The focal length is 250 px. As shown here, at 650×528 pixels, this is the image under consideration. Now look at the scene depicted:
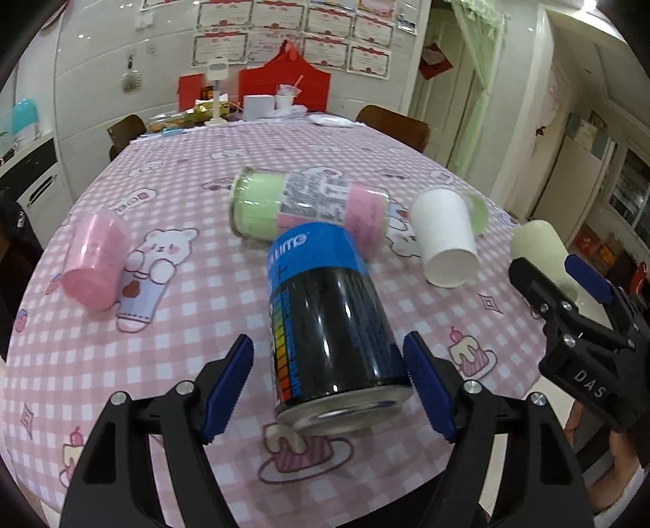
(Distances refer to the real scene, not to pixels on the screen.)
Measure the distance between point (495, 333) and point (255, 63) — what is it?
1.353m

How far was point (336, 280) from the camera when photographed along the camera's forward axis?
0.122 m

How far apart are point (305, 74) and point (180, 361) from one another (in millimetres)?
1158

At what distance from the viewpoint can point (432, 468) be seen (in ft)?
0.347

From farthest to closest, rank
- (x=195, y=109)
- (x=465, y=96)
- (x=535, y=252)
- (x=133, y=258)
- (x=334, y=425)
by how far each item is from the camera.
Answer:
(x=465, y=96) > (x=195, y=109) > (x=535, y=252) > (x=133, y=258) > (x=334, y=425)

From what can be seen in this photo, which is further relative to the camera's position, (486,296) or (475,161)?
(475,161)

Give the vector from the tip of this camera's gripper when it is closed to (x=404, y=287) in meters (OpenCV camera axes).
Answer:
(0.070, -0.020, 0.088)

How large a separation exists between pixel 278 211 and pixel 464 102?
231.6cm

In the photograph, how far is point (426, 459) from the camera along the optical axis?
0.364 feet

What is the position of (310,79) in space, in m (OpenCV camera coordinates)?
(-0.069, -0.847, 0.874)

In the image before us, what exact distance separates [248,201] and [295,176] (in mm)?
45

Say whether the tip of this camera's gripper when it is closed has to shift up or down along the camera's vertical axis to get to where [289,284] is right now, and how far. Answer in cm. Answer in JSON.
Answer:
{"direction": "up", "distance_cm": 2.8}

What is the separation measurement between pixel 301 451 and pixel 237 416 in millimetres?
41

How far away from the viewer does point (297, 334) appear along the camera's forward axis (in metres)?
0.106

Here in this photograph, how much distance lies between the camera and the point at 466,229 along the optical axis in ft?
0.661

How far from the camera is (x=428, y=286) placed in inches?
8.77

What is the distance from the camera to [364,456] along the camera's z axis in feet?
0.369

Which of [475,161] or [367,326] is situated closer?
[367,326]

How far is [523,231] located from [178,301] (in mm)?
376

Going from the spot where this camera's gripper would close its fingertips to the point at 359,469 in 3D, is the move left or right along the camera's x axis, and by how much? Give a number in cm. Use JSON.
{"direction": "right", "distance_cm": 1.9}

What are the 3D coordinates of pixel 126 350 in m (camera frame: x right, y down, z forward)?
(-0.143, 0.057, 0.131)

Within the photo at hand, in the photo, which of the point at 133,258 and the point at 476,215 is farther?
the point at 476,215

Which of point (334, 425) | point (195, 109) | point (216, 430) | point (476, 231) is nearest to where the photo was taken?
point (216, 430)

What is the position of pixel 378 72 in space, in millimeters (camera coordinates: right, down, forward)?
(303, -1156, 1100)

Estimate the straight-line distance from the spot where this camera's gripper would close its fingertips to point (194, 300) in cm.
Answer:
11.2

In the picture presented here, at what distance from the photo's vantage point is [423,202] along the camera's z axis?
0.236 meters

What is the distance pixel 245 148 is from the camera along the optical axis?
1.488 ft
